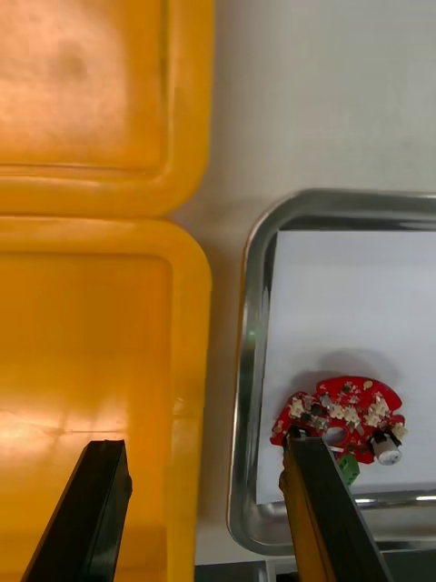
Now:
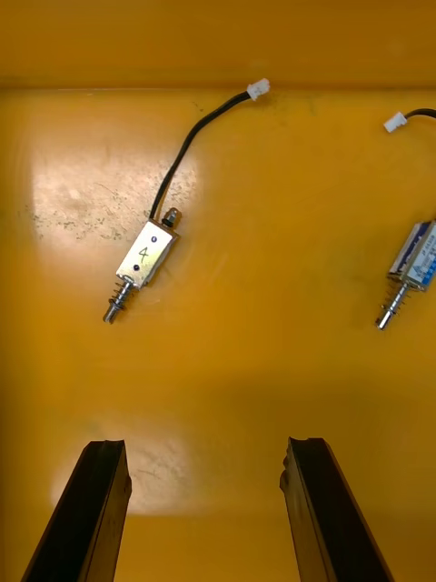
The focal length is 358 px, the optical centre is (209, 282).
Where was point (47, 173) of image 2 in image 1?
out of view
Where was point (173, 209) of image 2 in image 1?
out of view
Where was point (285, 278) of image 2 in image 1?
out of view
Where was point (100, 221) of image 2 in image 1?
out of view
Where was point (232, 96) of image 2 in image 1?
out of view
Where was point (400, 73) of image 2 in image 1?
out of view
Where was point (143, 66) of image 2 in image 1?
out of view
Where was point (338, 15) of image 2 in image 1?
out of view
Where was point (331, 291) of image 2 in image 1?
out of view
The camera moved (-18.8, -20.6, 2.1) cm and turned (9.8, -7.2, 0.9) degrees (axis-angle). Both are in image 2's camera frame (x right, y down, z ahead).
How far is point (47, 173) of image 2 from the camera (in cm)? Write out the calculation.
In image 1: out of view, so can't triangulate
Estimated depth ≈ 17.2 cm
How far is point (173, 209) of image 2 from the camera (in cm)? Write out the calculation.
In image 1: out of view, so can't triangulate
Estimated depth ≈ 16.4 cm
